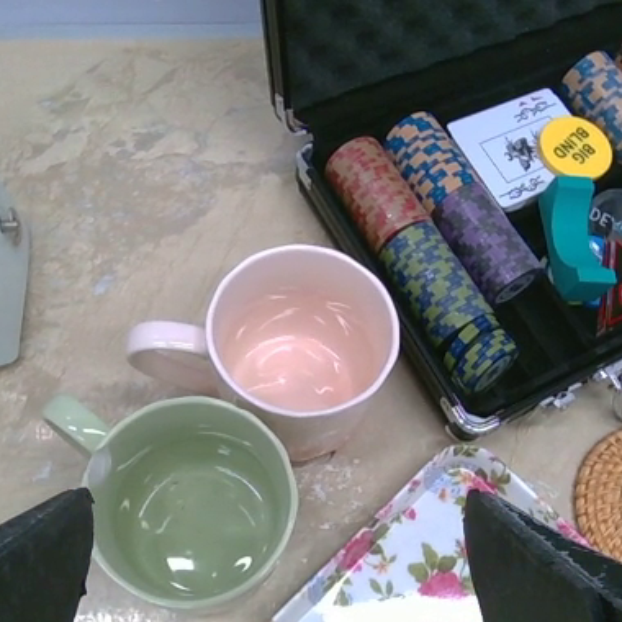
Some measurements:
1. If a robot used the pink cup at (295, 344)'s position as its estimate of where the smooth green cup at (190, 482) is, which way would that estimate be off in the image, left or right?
right
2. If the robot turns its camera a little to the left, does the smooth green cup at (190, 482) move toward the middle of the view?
yes
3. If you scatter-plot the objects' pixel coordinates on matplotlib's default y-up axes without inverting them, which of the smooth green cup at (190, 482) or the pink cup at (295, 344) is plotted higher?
the smooth green cup
